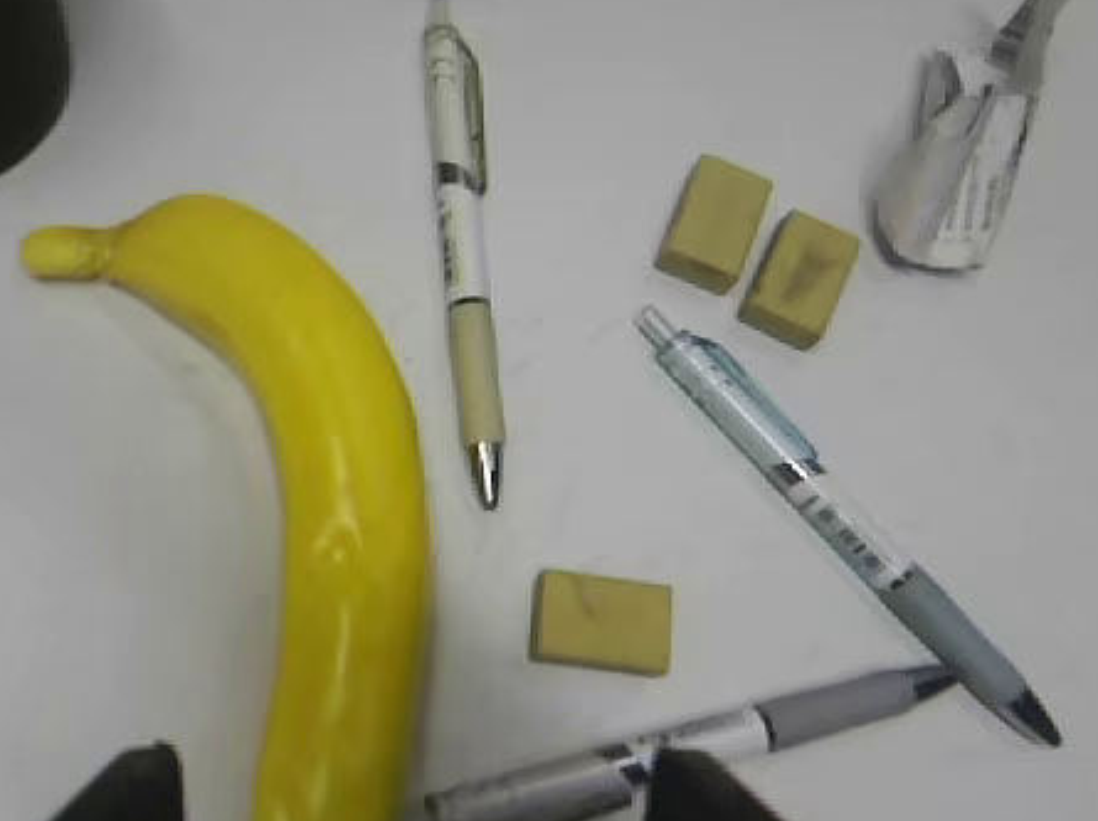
Q1. How wide is the yellow eraser at [711, 235], so I know how far to open the claw? A rough figure will do.
A1. 2 centimeters.

Q2. Please compute the straight-line distance between the yellow eraser at [711, 235] and the paper at [941, 198]. A rough figure will do.
A2. 8 centimeters.

Q3. How big is the yellow eraser at [711, 235] along its longest side? A rough figure will do.
A3. 3 centimeters.

